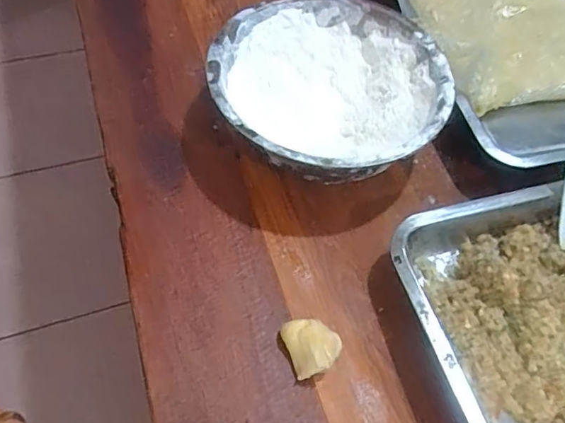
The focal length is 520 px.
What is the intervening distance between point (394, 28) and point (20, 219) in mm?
1149

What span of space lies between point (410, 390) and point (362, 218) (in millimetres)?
159

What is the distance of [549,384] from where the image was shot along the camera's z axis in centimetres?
39.6

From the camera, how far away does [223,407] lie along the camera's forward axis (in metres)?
0.398

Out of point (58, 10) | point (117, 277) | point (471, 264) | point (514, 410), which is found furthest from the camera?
point (58, 10)

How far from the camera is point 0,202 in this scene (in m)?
1.329

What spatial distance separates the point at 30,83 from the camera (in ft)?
5.247

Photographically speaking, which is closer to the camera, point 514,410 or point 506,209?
point 514,410

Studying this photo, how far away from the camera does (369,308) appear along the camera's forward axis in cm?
44.5

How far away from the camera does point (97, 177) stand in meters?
1.347

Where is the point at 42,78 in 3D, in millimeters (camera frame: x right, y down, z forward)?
(-725, -401, 1597)

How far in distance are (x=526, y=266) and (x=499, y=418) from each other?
0.131 metres

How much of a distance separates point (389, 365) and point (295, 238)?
0.137 m

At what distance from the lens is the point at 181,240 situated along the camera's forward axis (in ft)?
1.551

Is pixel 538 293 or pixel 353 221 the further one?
pixel 353 221

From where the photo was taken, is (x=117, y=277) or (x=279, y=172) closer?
(x=279, y=172)

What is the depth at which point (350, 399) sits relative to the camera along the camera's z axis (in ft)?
1.331

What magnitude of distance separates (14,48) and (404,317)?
1.538 meters

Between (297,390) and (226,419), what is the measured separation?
0.056 metres

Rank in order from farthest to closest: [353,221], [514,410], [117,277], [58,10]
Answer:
[58,10], [117,277], [353,221], [514,410]

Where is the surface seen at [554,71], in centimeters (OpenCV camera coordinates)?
(29.7, -15.4, 56.3)

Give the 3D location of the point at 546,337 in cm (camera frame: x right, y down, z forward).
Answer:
(20.4, 9.7, 40.2)

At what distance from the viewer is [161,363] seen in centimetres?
41.3
